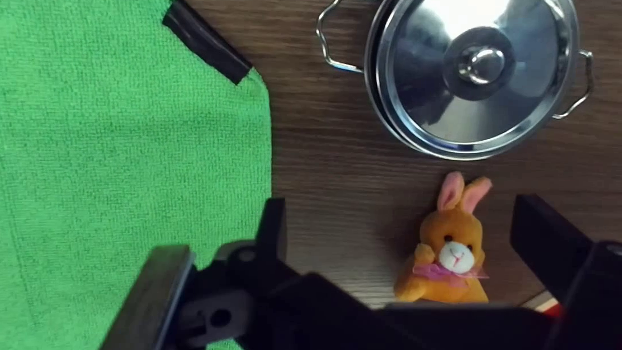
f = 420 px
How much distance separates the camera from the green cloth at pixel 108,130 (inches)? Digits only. 9.6
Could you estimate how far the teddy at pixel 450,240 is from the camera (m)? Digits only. 0.245
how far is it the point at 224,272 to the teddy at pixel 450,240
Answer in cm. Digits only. 16.9
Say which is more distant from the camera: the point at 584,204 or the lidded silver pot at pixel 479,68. point at 584,204
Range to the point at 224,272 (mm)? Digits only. 114
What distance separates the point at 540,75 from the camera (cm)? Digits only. 19.9
